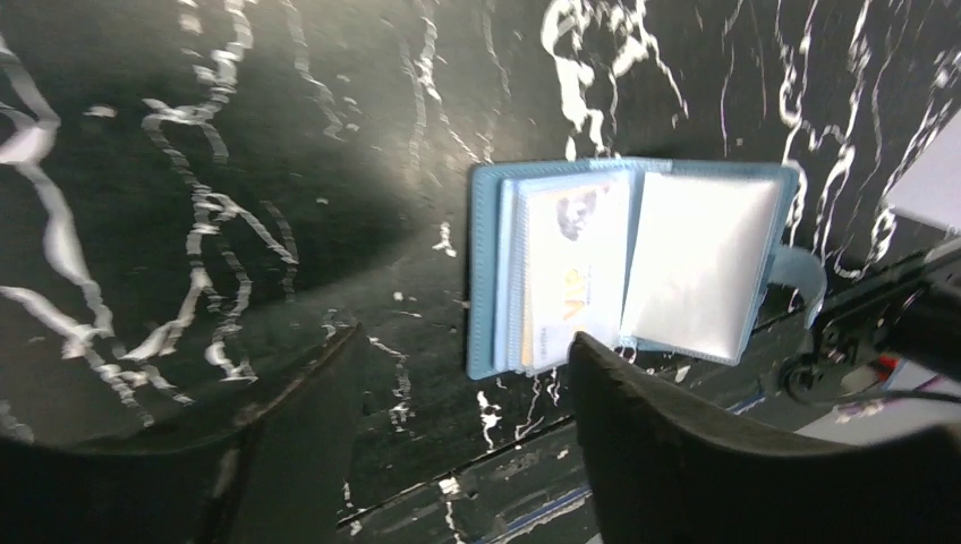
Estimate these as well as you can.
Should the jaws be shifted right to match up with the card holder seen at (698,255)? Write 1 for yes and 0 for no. 1
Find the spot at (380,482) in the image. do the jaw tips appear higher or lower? In the image, the jaw tips appear higher than the spot at (380,482).
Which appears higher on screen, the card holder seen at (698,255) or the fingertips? The card holder seen at (698,255) is higher in the picture.
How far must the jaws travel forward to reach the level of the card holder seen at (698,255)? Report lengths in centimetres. Looks like 8.1 centimetres.
